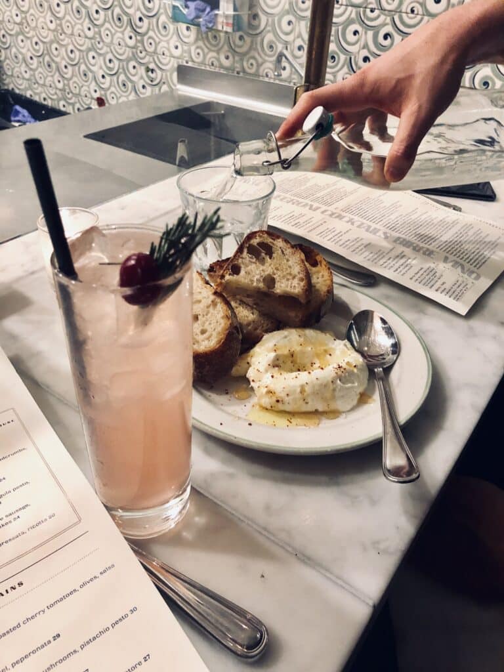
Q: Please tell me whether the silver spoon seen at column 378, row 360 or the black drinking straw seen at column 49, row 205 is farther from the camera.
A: The silver spoon.
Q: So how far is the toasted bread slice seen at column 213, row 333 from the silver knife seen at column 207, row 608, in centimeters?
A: 21.7cm.
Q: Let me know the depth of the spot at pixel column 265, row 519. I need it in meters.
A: 0.492m.
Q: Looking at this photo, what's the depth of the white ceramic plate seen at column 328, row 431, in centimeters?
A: 52.9cm.
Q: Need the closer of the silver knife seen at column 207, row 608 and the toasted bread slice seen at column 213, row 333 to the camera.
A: The silver knife.
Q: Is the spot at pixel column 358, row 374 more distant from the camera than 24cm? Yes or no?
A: Yes.
